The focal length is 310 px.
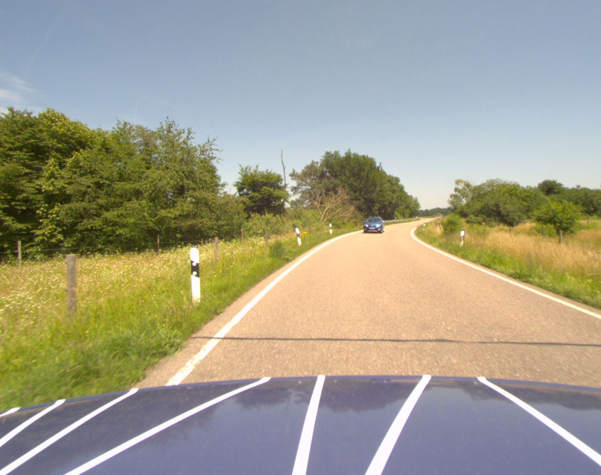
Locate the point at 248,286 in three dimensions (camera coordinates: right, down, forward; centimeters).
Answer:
(-108, 104, 687)

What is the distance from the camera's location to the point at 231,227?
25972mm

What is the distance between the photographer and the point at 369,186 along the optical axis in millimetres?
47728

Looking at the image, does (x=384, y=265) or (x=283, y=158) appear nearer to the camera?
(x=384, y=265)

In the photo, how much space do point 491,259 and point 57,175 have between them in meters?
23.7

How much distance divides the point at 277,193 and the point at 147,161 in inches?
431

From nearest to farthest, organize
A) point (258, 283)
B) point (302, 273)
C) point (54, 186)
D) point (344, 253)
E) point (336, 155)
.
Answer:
point (258, 283)
point (302, 273)
point (344, 253)
point (54, 186)
point (336, 155)

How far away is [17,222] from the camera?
19.3 m

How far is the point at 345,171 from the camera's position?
159ft

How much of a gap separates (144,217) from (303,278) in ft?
54.5

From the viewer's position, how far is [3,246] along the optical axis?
18505 millimetres

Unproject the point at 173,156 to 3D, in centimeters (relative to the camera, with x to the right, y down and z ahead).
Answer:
(-941, -610, 2394)

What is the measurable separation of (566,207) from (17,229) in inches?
1596

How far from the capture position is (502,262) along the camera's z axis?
29.7 ft

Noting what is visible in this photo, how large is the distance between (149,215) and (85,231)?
13.8ft

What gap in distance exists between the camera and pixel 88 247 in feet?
69.4

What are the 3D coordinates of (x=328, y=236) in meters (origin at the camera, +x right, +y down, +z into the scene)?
(1.93, -0.08, 20.09)

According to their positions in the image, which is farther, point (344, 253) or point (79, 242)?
point (79, 242)

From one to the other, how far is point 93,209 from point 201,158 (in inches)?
327

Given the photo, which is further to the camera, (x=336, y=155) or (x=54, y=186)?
(x=336, y=155)

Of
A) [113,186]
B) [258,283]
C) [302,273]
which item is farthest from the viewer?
[113,186]

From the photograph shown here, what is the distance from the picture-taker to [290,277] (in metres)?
8.47

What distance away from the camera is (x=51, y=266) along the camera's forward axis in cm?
1692
